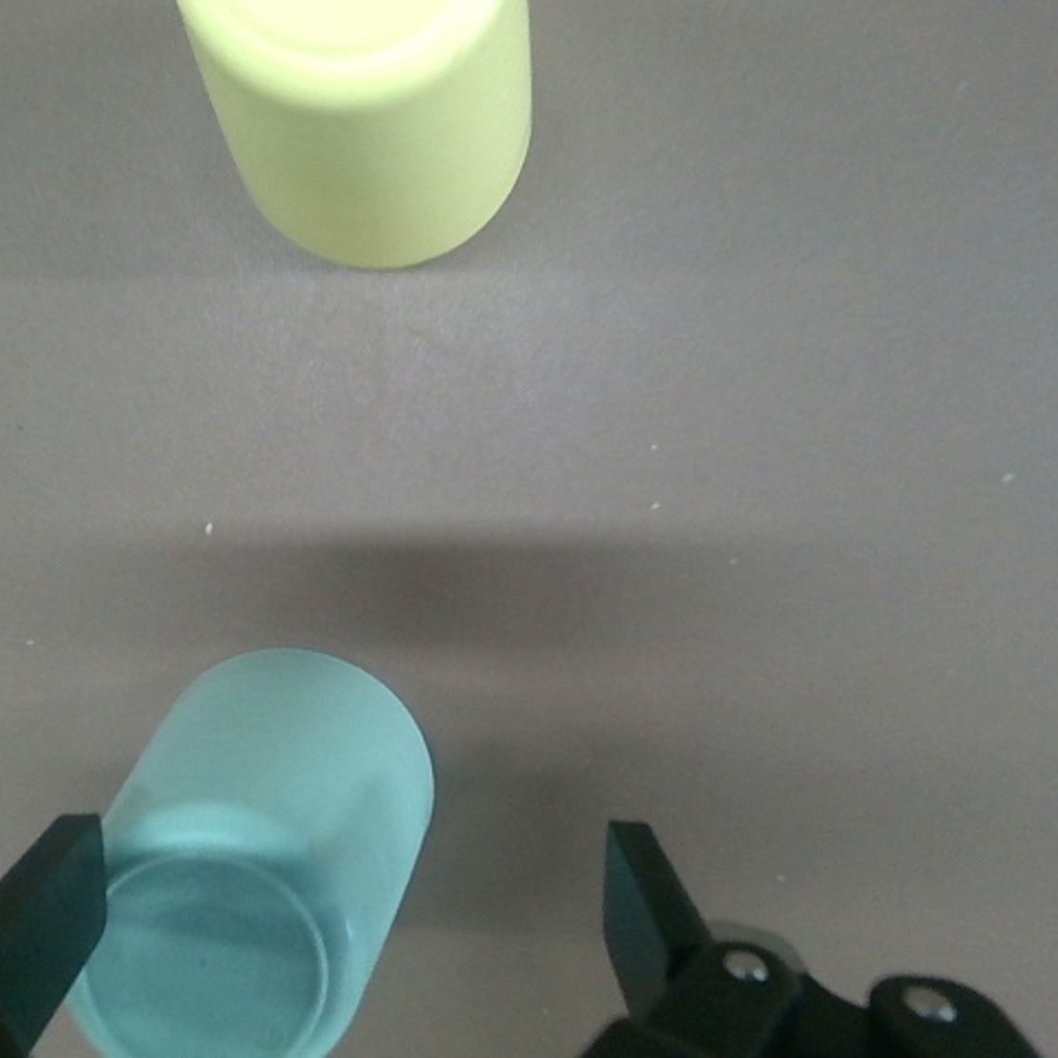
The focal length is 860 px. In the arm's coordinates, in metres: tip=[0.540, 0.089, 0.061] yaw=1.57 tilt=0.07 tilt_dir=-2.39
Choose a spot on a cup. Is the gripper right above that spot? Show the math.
Cup: pixel (274, 849)
Spot straight below the gripper: (363, 842)
Offset right in the picture ~ -0.013 m
Offset up in the picture ~ 0.007 m
Picture right, in the arm's axes = (cos(yaw), sin(yaw)) = (cos(1.57), sin(1.57)) = (0.001, 1.000)
Picture up, in the arm's axes = (-sin(yaw), cos(yaw)) = (-1.000, 0.001)
Move = offset right * picture right + offset up * picture up = -0.013 * (0.001, 1.000) + 0.007 * (-1.000, 0.001) = (-0.007, -0.013) m
Target = tip + move = (0.540, 0.089) + (-0.007, -0.013) = (0.533, 0.076) m
Length of the move = sqrt((-0.007)**2 + (-0.013)**2) = 0.015 m
Lined up (within 0.02 m)? 0.015 < 0.02, so yes
